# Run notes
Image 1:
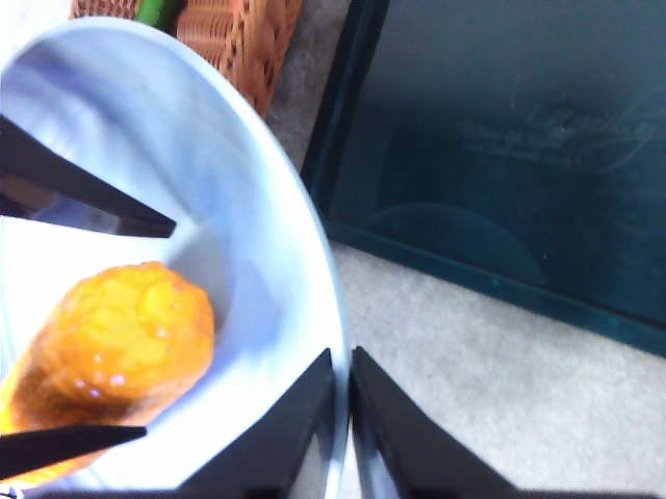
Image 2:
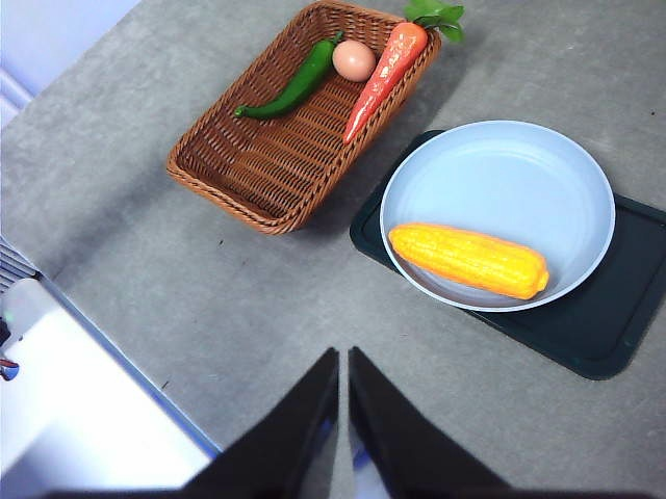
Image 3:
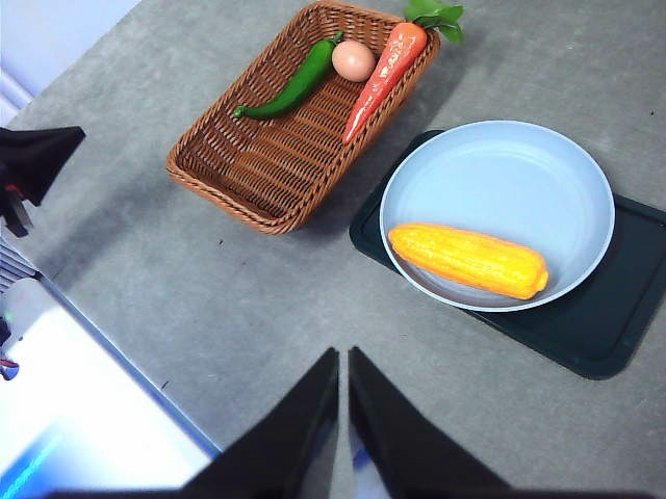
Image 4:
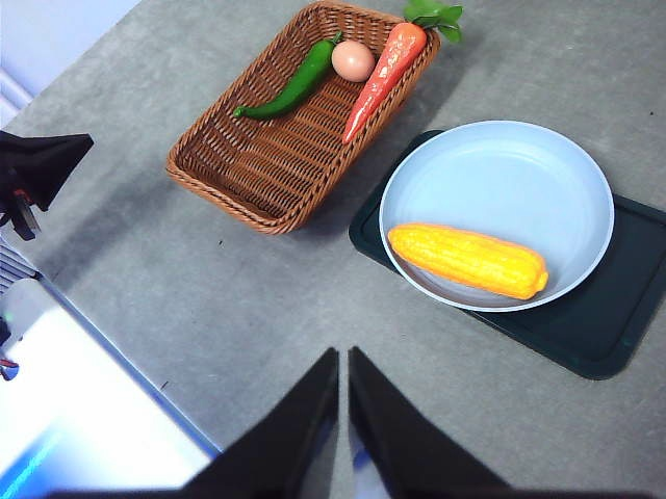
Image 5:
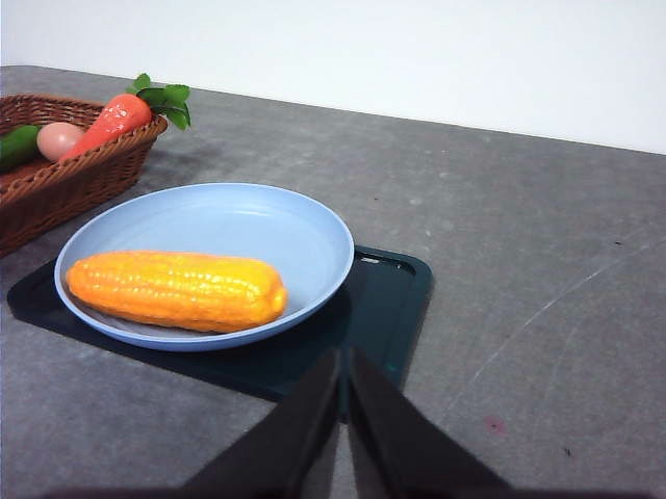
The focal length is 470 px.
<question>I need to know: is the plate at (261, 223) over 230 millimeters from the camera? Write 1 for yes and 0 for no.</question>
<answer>1</answer>
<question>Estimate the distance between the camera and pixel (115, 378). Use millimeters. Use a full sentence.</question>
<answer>In this image, the depth of pixel (115, 378) is roughly 269 millimeters.</answer>
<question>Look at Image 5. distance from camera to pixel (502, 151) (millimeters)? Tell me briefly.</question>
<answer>The camera is separated from pixel (502, 151) by 617 millimeters.</answer>
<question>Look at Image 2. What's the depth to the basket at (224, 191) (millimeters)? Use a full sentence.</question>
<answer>The basket at (224, 191) appears at a camera distance of 474 millimeters.</answer>
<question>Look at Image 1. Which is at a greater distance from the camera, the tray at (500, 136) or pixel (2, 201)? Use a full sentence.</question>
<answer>Of the tray at (500, 136) and pixel (2, 201), the more remote from the camera is the tray at (500, 136).</answer>
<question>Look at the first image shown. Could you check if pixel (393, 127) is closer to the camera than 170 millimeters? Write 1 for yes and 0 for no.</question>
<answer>0</answer>
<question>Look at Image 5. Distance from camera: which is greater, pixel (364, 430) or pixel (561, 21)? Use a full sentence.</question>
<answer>Of the pair pixel (364, 430) and pixel (561, 21), the one farther out is pixel (561, 21).</answer>
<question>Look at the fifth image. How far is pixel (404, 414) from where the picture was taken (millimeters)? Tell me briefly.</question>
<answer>The scene depth at pixel (404, 414) is 85 millimeters.</answer>
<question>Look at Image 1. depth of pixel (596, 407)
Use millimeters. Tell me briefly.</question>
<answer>The camera sees pixel (596, 407) at a depth of 192 millimeters.</answer>
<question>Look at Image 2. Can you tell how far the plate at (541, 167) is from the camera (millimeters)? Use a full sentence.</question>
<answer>Looking through the camera, the plate at (541, 167) is about 451 millimeters away.</answer>
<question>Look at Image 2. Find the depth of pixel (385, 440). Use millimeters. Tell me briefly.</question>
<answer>The picture puts pixel (385, 440) at a depth of 76 millimeters.</answer>
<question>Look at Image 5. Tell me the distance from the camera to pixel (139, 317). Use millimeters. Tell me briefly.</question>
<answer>Pixel (139, 317) sits 278 millimeters from the camera.</answer>
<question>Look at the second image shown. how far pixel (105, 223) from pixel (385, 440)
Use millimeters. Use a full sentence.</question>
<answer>A string stretched from pixel (105, 223) to pixel (385, 440) would measure 590 millimeters.</answer>
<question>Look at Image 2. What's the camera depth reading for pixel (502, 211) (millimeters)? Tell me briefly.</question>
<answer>Pixel (502, 211) appears at a camera distance of 445 millimeters.</answer>
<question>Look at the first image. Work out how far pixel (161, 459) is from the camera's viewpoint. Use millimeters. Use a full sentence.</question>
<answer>Seen from the camera, pixel (161, 459) lies at a depth of 152 millimeters.</answer>
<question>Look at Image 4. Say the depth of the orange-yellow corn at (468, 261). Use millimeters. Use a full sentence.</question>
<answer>The distance from the camera to the orange-yellow corn at (468, 261) is 384 millimeters.</answer>
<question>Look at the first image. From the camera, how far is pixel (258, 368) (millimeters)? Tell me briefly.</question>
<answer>The z-distance from the camera to pixel (258, 368) is 139 millimeters.</answer>
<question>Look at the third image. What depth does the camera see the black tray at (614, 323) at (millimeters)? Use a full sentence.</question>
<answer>The distance from the camera to the black tray at (614, 323) is 376 millimeters.</answer>
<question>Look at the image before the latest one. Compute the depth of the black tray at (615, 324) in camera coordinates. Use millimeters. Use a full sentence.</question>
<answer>Measured from the camera, the black tray at (615, 324) is 375 millimeters away.</answer>
